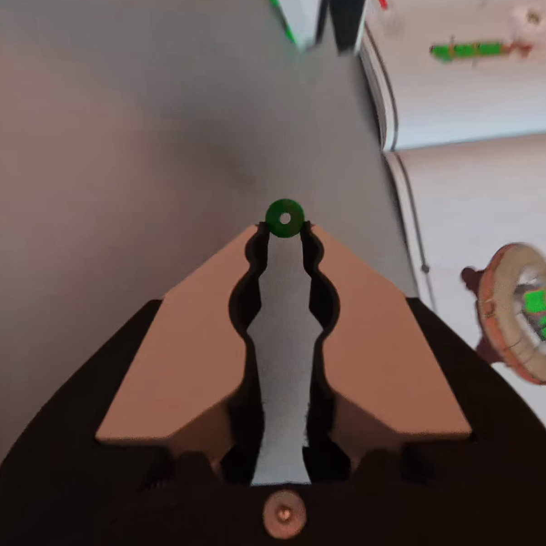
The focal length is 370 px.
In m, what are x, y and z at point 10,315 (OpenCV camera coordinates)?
(-0.112, 0.017, 0.164)

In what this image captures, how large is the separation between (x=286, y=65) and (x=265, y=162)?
59mm

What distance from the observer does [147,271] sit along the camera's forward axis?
17.2 centimetres

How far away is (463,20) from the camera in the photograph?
0.205m

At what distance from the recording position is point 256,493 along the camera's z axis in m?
0.054

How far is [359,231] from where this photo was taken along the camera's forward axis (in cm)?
18.6

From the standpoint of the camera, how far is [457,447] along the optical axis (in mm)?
62

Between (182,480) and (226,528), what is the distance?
1.2cm

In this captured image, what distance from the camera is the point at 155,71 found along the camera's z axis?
7.37 inches

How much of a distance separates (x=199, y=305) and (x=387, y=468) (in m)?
0.056

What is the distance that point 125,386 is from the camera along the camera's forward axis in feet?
0.246

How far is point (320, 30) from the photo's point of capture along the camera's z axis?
9.5 centimetres

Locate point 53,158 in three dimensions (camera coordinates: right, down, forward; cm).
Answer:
(-10.2, -5.5, 17.5)

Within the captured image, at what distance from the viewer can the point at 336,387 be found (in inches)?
2.85

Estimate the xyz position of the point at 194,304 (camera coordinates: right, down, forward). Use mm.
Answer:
(-20, 7, 95)
